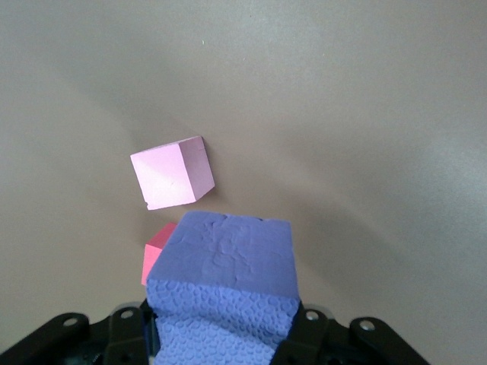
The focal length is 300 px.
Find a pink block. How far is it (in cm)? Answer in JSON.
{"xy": [173, 171], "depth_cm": 30.1}
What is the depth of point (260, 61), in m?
0.31
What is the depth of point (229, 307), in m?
0.11
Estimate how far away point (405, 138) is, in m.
0.29
